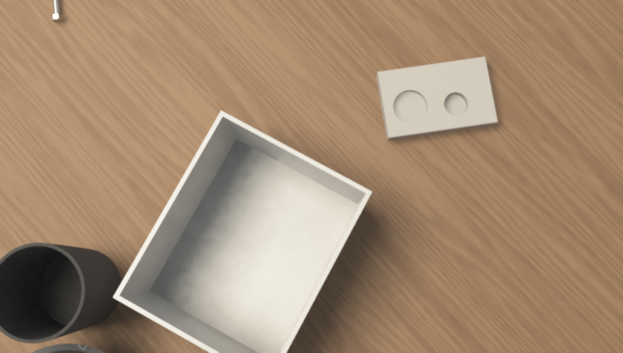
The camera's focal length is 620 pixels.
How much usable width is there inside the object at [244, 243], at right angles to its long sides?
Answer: approximately 0.091 metres
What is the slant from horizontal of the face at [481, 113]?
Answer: approximately 0°
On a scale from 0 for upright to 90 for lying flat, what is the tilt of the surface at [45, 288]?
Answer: approximately 90°
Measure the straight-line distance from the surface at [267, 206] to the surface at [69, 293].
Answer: approximately 0.135 metres
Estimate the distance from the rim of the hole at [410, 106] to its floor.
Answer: approximately 0.003 metres
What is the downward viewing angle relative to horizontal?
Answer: approximately 82°
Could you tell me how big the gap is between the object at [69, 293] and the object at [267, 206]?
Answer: approximately 0.014 metres
